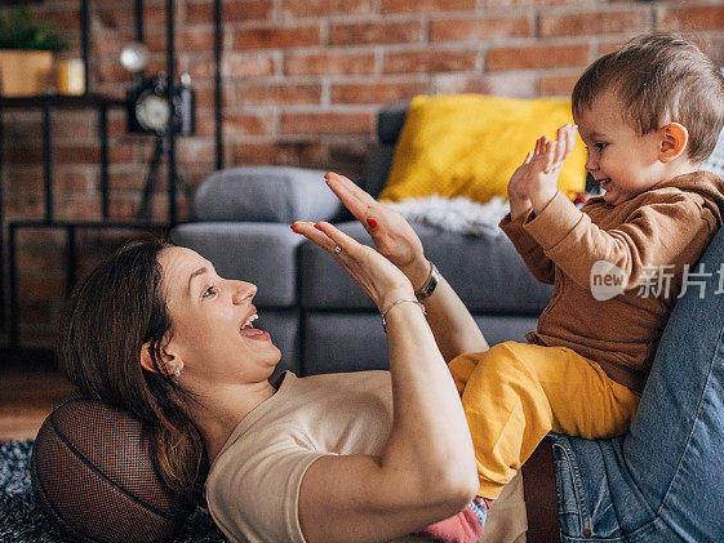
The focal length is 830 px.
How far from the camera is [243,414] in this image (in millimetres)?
1090

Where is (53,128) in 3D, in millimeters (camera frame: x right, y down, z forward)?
(-1240, -576, 3322)

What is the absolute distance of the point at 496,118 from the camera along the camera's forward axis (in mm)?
2375

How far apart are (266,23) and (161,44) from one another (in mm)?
431

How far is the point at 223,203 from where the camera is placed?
7.14 feet

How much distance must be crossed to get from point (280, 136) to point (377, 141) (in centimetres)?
38

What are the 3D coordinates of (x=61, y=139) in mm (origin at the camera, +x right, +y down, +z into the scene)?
(-1208, -529, 3319)

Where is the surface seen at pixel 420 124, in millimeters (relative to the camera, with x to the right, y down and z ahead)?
(172, -435, 2446)

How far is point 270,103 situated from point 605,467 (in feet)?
7.80

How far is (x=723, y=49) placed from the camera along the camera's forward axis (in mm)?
2712

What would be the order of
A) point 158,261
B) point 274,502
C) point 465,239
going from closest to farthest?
point 274,502 → point 158,261 → point 465,239

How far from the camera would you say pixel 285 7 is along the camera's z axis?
10.1 feet

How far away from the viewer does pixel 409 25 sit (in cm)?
296

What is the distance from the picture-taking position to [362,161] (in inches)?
121

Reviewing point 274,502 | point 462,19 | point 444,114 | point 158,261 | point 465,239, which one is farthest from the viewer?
point 462,19

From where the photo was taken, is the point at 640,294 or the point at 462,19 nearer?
the point at 640,294

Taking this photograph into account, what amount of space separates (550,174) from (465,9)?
2103 mm

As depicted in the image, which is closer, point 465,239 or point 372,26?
point 465,239

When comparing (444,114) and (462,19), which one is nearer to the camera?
(444,114)

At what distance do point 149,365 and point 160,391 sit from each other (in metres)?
0.05

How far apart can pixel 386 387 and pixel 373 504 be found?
241 millimetres

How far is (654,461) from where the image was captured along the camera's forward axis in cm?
98

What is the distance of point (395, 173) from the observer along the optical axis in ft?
7.87
